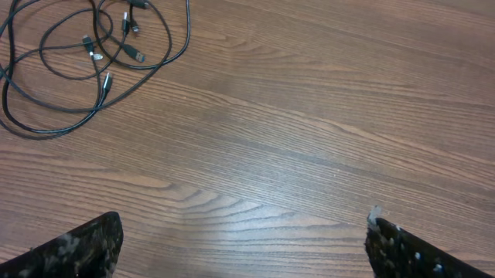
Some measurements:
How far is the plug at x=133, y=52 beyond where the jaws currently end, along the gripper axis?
About 369 mm
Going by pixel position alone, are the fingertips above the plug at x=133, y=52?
No
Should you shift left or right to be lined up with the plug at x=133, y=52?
Left
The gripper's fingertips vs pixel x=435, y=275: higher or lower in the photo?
Higher
